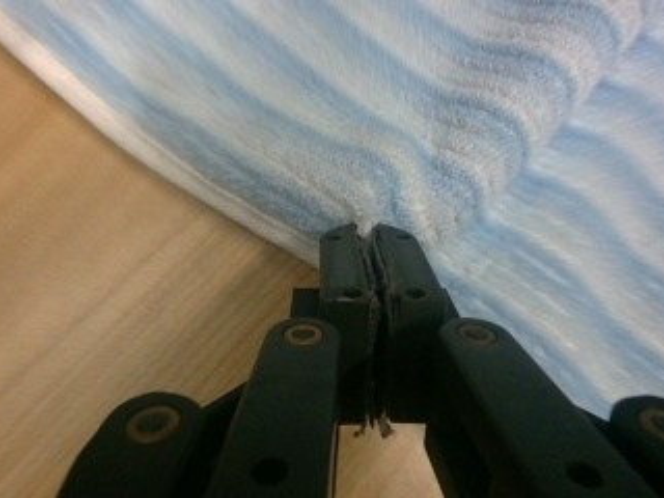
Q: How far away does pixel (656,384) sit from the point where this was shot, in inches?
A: 5.0 inches
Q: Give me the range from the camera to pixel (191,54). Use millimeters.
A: 133 millimeters
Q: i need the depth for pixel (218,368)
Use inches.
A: 4.8 inches
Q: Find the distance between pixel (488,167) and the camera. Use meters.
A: 0.130 meters
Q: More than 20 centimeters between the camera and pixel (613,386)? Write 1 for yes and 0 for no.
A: 0
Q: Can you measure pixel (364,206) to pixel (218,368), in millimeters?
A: 59 millimeters
